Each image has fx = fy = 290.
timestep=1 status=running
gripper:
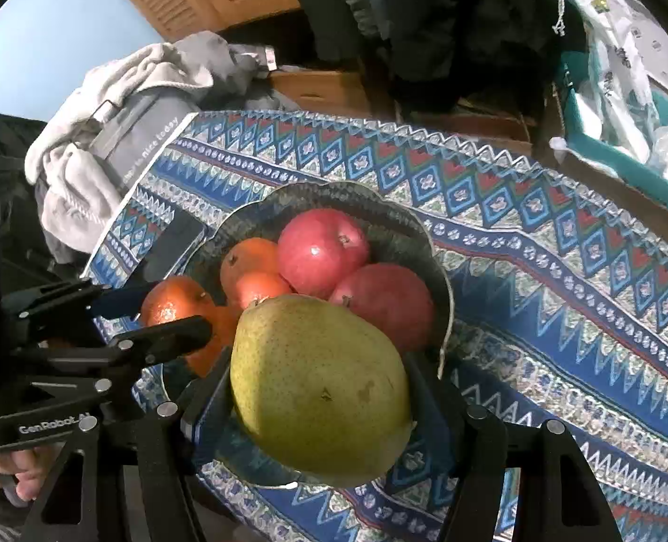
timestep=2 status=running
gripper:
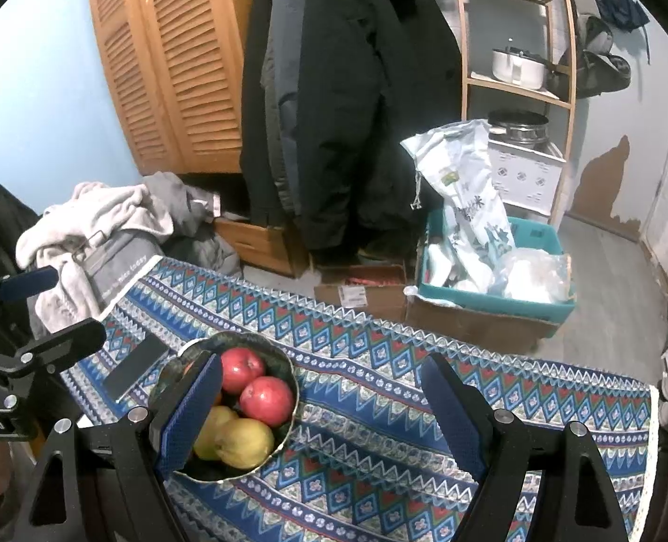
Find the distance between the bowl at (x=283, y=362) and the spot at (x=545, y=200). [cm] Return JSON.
{"result_cm": 72.2}

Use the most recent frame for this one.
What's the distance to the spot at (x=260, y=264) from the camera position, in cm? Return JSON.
{"result_cm": 108.6}

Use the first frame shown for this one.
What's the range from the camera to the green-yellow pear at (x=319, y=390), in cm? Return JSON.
{"result_cm": 7.6}

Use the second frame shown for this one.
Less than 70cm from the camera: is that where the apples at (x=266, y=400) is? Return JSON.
{"result": true}

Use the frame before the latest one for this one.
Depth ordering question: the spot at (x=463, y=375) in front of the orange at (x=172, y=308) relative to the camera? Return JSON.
{"result": false}

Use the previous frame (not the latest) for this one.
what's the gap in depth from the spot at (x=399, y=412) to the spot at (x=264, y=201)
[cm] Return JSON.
{"result_cm": 17.7}

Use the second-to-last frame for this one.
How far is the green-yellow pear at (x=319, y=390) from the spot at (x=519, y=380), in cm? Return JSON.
{"result_cm": 15.6}

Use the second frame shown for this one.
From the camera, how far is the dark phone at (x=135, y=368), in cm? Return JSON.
{"result_cm": 42.6}

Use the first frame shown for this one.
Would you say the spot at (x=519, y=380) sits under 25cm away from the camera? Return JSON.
{"result": true}

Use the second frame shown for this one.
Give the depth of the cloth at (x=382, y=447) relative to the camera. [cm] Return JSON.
{"result_cm": 31.6}

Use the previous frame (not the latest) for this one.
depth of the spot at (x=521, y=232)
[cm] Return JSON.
{"result_cm": 18.3}

